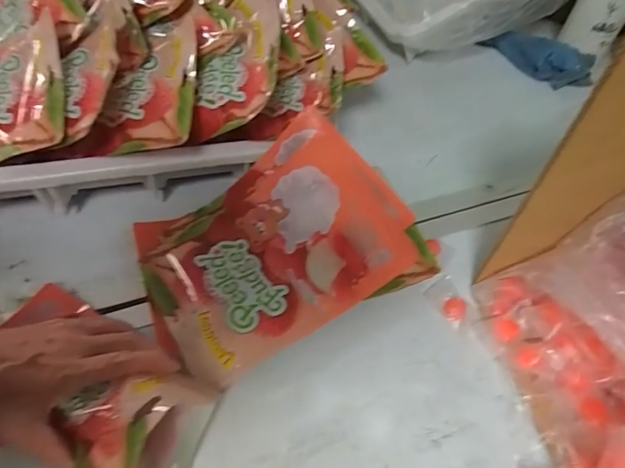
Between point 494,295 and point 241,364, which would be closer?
point 241,364

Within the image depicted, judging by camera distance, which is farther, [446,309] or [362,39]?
[362,39]

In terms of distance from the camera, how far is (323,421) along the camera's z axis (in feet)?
1.168

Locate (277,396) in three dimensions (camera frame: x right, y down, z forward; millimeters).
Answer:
(-30, 138, 361)

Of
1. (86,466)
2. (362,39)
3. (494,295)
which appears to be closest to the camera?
(86,466)

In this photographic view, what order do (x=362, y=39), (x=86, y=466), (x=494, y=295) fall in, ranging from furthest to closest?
(x=362, y=39)
(x=494, y=295)
(x=86, y=466)

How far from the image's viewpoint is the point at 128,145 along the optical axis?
1.324 ft

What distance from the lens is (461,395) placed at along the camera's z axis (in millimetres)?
377

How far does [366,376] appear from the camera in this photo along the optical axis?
38.0cm

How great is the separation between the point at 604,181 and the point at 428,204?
0.675ft

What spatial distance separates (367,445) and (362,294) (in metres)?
0.126

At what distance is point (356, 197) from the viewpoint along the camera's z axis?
0.419 meters

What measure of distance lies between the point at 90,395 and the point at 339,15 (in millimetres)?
515

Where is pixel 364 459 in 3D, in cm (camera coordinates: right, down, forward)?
(4.2, 18.2, 34.3)

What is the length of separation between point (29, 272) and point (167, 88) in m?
0.236

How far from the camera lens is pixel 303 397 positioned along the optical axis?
364mm

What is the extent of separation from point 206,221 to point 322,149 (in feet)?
0.462

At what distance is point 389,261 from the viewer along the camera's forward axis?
400 millimetres

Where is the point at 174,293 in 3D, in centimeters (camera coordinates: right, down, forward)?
(-13.1, 5.7, 40.4)

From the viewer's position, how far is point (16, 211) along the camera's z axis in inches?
18.56

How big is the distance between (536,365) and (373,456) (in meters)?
0.159

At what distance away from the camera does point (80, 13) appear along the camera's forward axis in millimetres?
451
